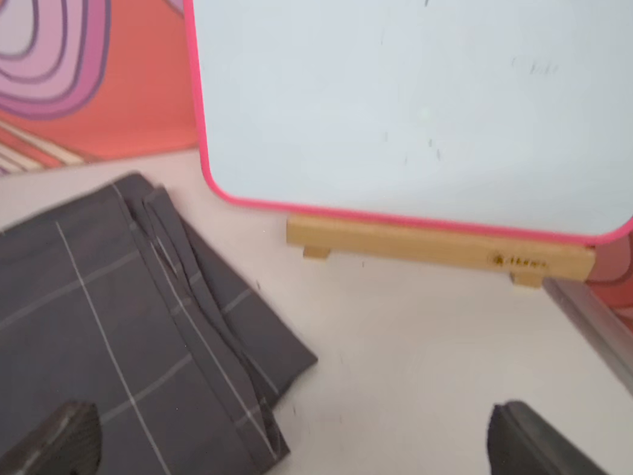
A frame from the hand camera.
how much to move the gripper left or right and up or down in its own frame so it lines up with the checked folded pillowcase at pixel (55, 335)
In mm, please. Move 165mm left and 107mm down.
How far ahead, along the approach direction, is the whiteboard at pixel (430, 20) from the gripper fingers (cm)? 17.4cm in the pointing direction.
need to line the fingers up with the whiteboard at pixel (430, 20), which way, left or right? From what I can see, right.
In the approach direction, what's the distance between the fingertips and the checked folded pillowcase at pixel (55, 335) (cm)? I'd say 13.4cm.
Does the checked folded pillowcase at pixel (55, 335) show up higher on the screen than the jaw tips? Yes.
